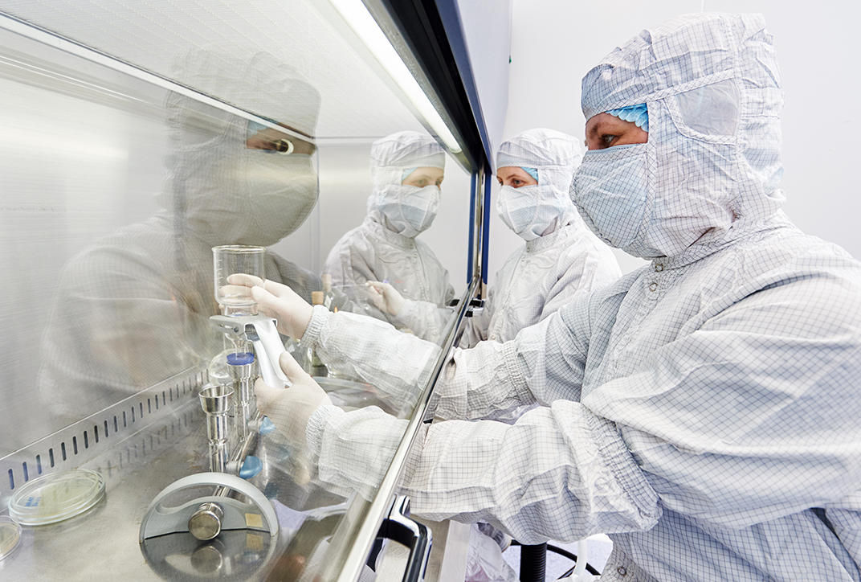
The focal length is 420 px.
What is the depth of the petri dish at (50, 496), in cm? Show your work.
Opposite edges: (9, 511), (104, 481)
Real size ≈ 9.4 cm
Size in pixels = √((104 - 9)² + (511 - 481)²) = 100 px
Depth = focal length × real size / size in pixels = 420 × 9.4 / 100 = 39.5 cm
